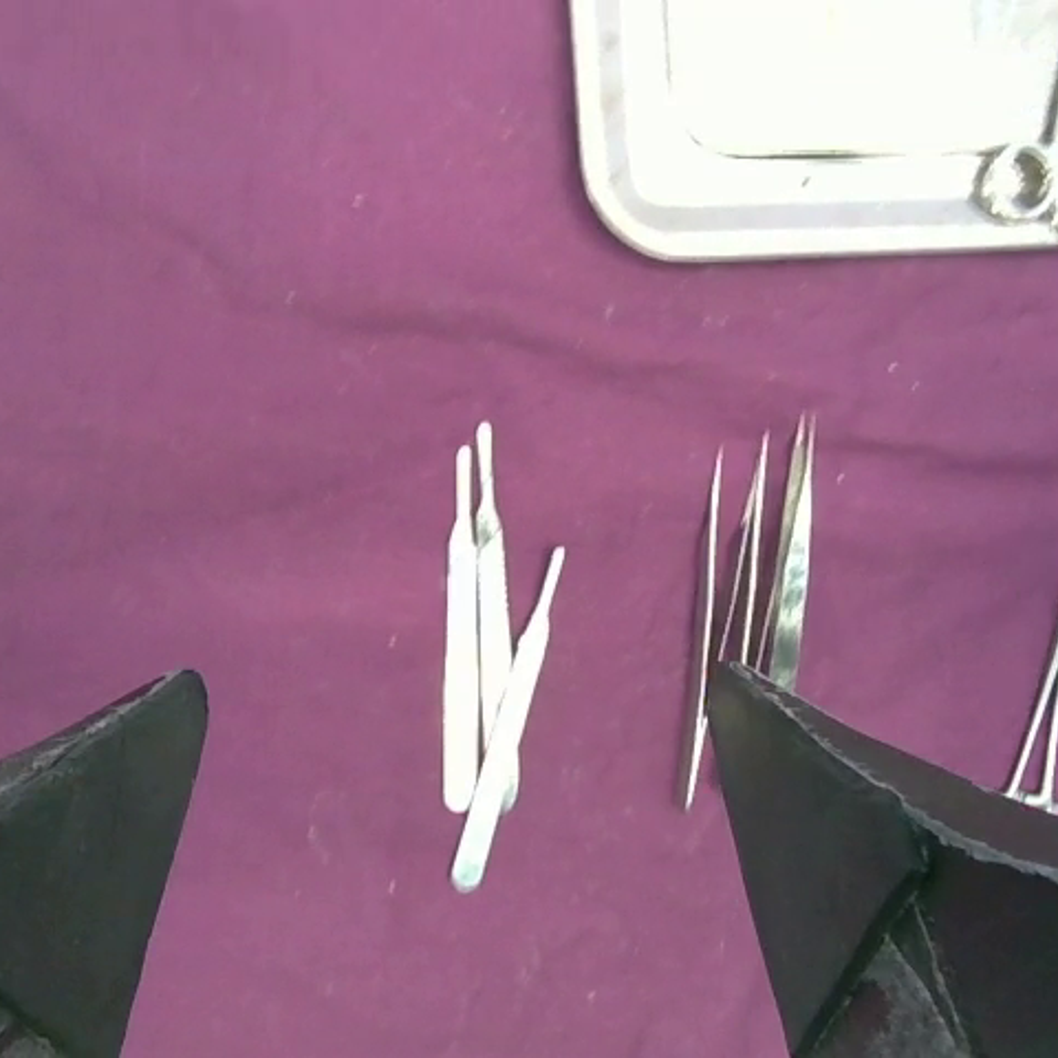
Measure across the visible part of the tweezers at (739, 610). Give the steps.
Actual size ≈ 4.1 cm
Edge pixels: (696, 606), (804, 617)
Apparent size = sqrt((804 - 696)^2 + (617 - 606)^2) = 109 px
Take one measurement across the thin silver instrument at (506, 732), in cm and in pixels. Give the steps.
Actual size ≈ 12.7 cm
Edge pixels: (461, 892), (558, 548)
Apparent size = sqrt((558 - 461)^2 + (892 - 548)^2) = 357 px
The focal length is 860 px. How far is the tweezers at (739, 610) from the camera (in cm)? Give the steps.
Depth = focal length * actual size / apparent size = 860 * 4.1 / 109 = 32.3 cm
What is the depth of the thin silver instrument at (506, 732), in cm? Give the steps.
Depth = focal length * actual size / apparent size = 860 * 12.7 / 357 = 30.6 cm
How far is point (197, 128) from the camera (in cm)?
26.9
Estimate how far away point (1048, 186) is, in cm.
32.7
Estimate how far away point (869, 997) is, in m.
0.088
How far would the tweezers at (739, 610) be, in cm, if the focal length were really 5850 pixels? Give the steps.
Depth = focal length * actual size / apparent size = 5850 * 4.1 / 109 = 220.0 cm
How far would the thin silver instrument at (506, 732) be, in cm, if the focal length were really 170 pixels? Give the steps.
Depth = focal length * actual size / apparent size = 170 * 12.7 / 357 = 6.0 cm
